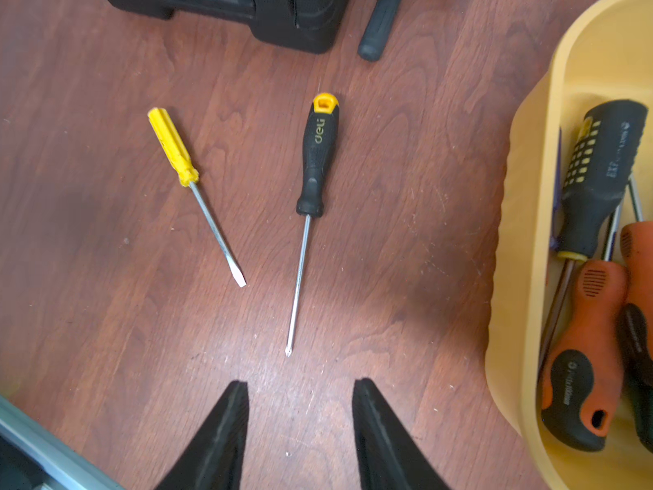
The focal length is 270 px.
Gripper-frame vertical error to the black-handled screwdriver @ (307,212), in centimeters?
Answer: Up: 1.3 cm
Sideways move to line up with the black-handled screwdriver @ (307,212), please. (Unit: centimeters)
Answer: Right: 0.2 cm
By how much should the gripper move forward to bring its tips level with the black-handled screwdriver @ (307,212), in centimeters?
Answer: 13.4 cm
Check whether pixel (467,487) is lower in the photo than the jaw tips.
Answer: Yes
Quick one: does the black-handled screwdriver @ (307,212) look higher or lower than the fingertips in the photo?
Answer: Higher
